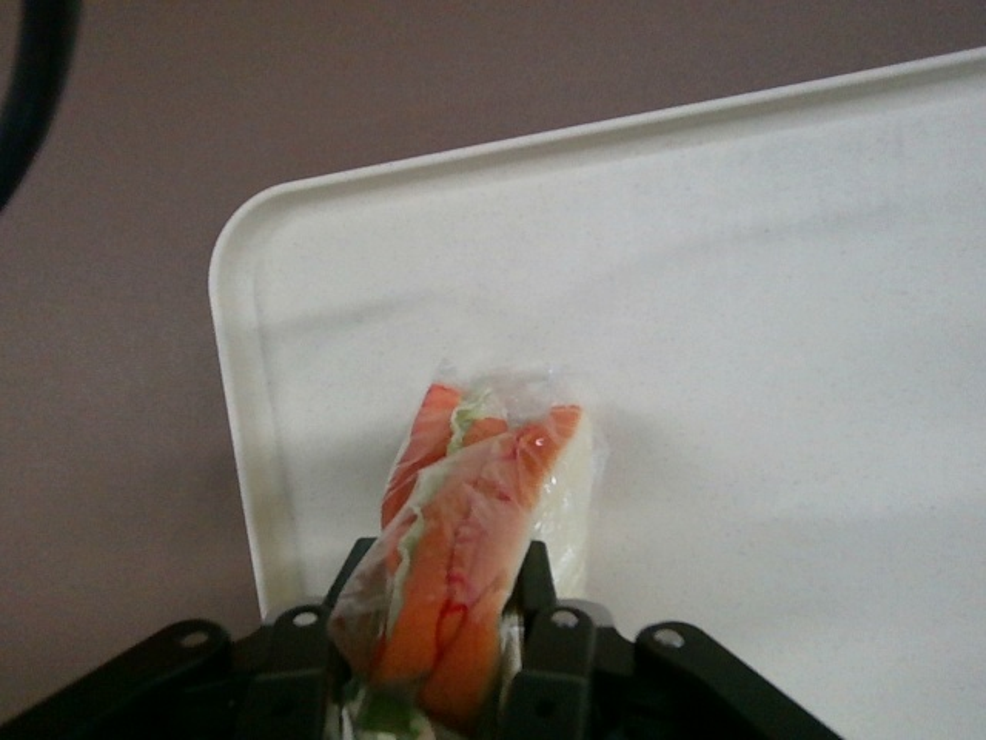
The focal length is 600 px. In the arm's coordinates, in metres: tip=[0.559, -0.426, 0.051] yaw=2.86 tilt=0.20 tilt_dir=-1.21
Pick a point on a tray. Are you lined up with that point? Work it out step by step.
Tray: pixel (738, 309)
Where the gripper would land: (452, 569)
Error right in the image: about 0.088 m
Error up in the image: about 0.073 m
Image right, in the arm's axes = (cos(yaw), sin(yaw)) = (cos(2.86), sin(2.86)) = (-0.961, 0.278)
Image up, in the arm's axes = (-sin(yaw), cos(yaw)) = (-0.278, -0.961)
Move = error right * image right + error up * image up = 0.088 * (-0.961, 0.278) + 0.073 * (-0.278, -0.961) = (-0.105, -0.046) m
New position = tip + move = (0.559, -0.426) + (-0.105, -0.046) = (0.454, -0.472) m
Distance to move = sqrt((-0.105)^2 + (-0.046)^2) = 0.115 m
Lined up (within 0.02 m)? 0.115 >= 0.02, so no
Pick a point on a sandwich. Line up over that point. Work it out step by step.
Sandwich: pixel (470, 524)
Where the gripper would land: (452, 569)
Error right in the image: about 0.009 m
Error up in the image: about 0.018 m
Image right, in the arm's axes = (cos(yaw), sin(yaw)) = (cos(2.86), sin(2.86)) = (-0.961, 0.278)
Image up, in the arm's axes = (-sin(yaw), cos(yaw)) = (-0.278, -0.961)
Move = error right * image right + error up * image up = 0.009 * (-0.961, 0.278) + 0.018 * (-0.278, -0.961) = (-0.014, -0.015) m
New position = tip + move = (0.559, -0.426) + (-0.014, -0.015) = (0.545, -0.441) m
Distance to move = sqrt((-0.014)^2 + (-0.015)^2) = 0.021 m
Lined up already (within 0.02 m)? 0.021 >= 0.02, so no
